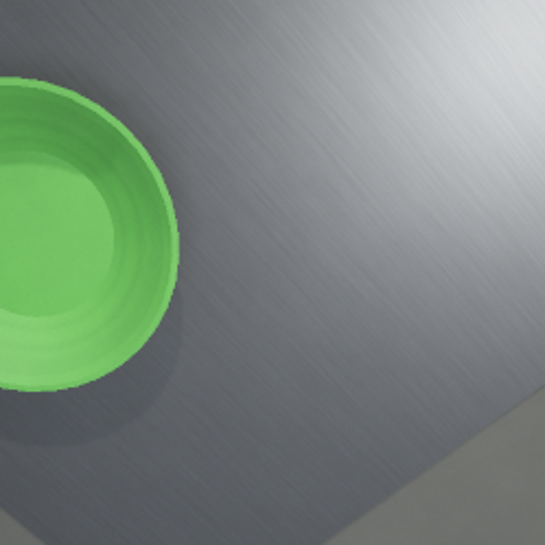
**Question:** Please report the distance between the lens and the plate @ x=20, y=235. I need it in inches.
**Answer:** 14.5in.

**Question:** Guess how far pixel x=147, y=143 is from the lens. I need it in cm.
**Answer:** 36.6cm.

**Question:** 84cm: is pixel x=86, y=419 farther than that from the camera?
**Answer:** No.

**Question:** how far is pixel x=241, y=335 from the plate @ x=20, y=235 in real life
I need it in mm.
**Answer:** 120mm.

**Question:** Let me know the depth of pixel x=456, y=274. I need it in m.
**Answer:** 0.394m.

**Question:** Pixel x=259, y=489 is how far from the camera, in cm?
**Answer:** 42.0cm.

